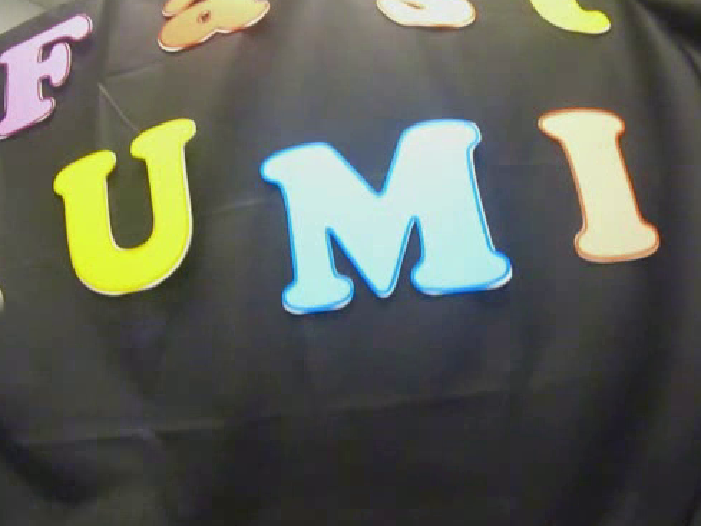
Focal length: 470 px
Between the surface at 79,453 and the surface at 225,185, the distance is 55.7cm.
The distance from the surface at 496,168 to the surface at 512,248 is 14.6cm.
The surface at 512,248 appears at a camera distance of 66.0cm.
